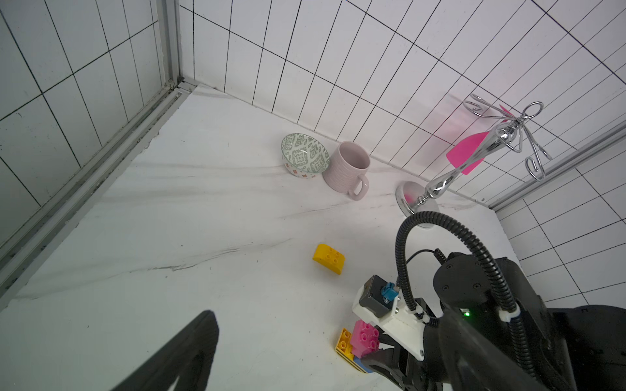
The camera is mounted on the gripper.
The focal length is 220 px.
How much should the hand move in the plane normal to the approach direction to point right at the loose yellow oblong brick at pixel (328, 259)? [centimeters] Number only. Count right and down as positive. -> (1.0, 20.3)
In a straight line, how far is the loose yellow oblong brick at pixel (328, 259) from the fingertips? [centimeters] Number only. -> 33.4
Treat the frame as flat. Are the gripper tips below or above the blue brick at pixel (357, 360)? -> above
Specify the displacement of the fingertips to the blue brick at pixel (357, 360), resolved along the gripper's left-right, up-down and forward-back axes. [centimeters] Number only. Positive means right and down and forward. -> (5.0, 27.2, 13.2)
